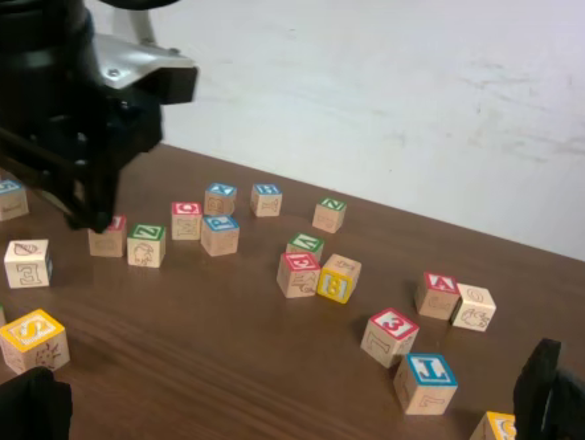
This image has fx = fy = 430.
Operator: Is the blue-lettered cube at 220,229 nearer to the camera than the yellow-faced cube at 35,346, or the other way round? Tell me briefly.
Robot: The yellow-faced cube.
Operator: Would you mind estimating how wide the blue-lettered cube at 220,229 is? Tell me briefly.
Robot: Something like 0.038 m.
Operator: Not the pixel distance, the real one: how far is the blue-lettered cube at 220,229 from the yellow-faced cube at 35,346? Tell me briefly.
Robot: roughly 0.204 m
